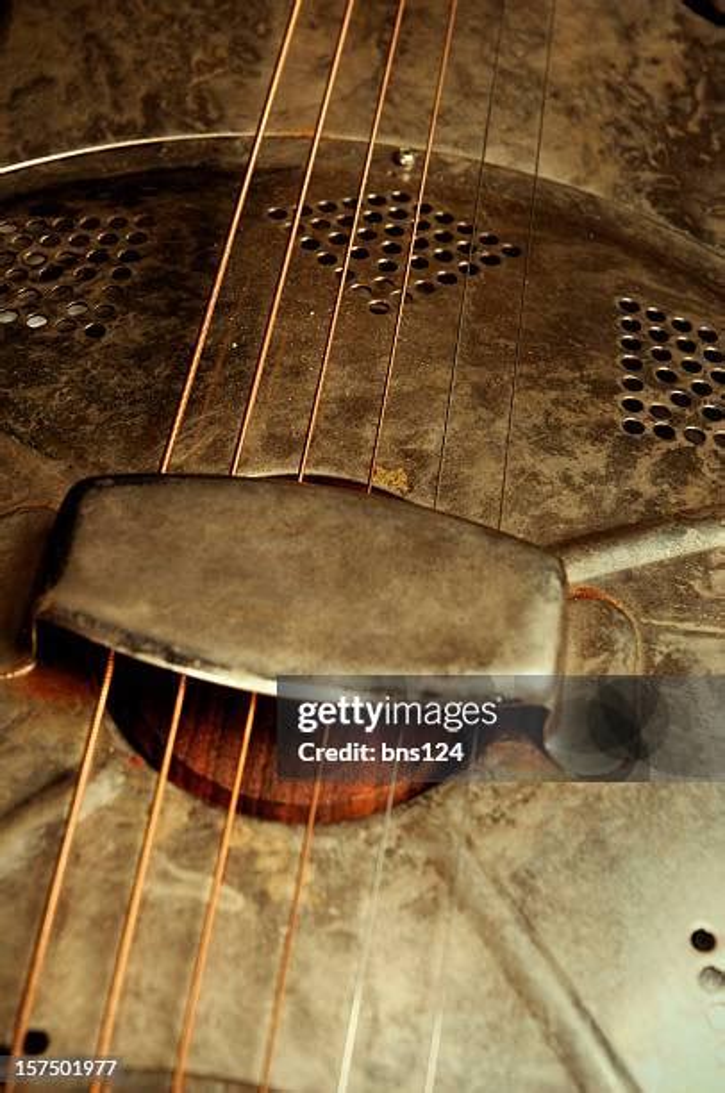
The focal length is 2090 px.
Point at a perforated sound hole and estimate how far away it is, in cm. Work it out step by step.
Pixel: (391, 245)
Edges: (270, 218), (518, 256)
Size in pixels = sqrt((518 - 270)^2 + (256 - 218)^2) = 251 px
Real size ≈ 4.8 cm
Depth = focal length * real size / size in pixels = 2090 * 4.8 / 251 = 40.0 cm
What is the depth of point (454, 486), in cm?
34.6
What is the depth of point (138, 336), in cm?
37.1
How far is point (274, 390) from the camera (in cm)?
35.9
